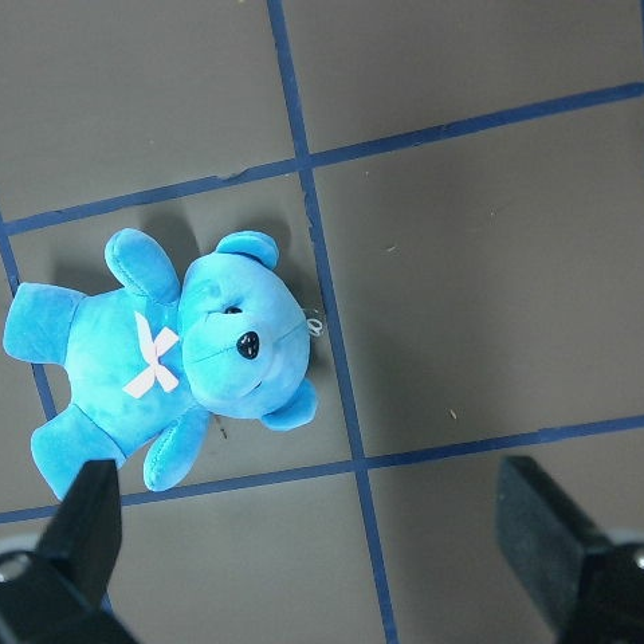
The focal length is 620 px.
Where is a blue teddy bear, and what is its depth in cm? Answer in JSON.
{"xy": [172, 356], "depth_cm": 41.7}
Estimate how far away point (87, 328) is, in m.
0.428
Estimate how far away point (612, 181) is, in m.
0.431
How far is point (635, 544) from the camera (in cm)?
10.3
